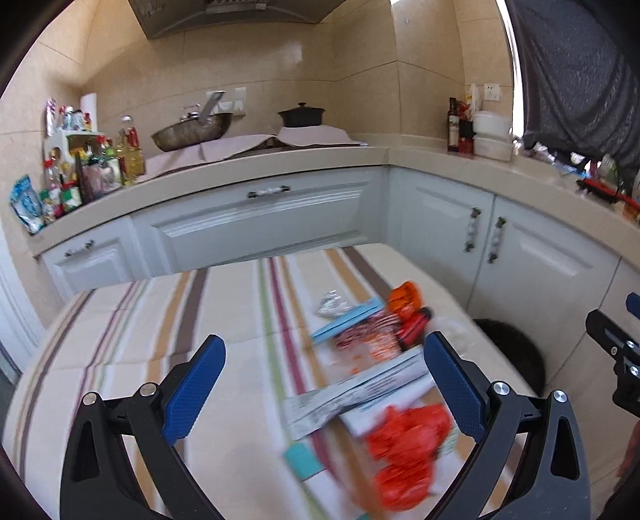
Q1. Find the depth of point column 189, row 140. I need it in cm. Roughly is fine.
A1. 63

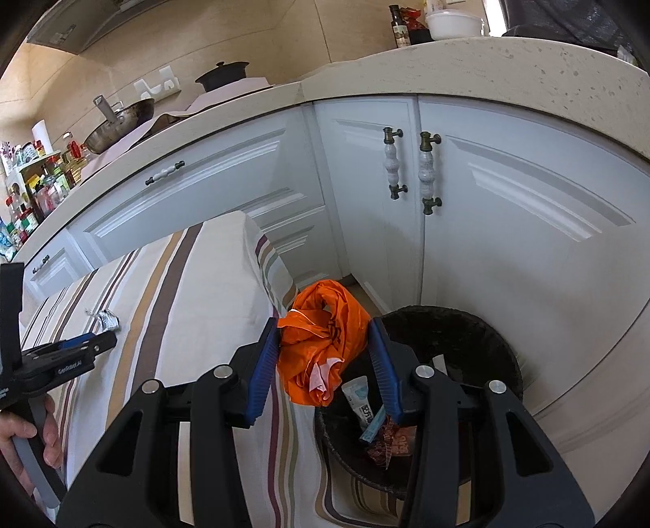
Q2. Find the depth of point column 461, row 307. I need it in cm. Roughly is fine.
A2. 36

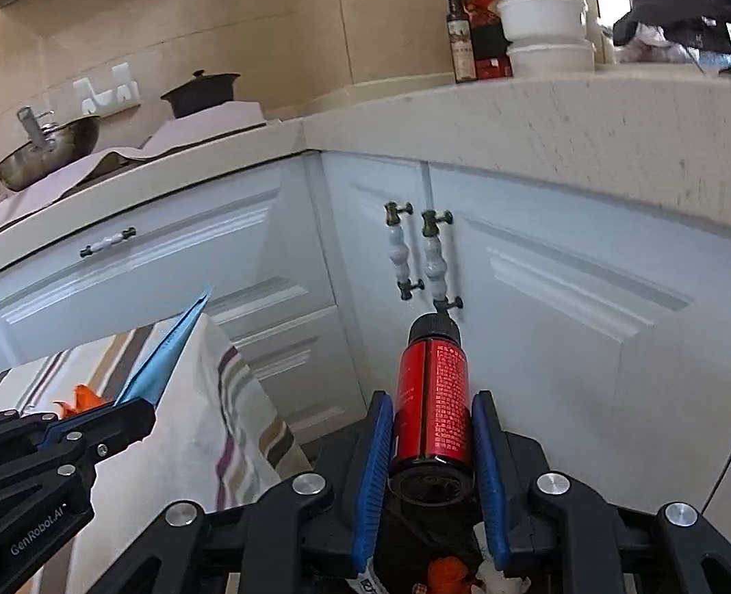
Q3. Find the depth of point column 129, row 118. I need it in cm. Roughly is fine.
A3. 103

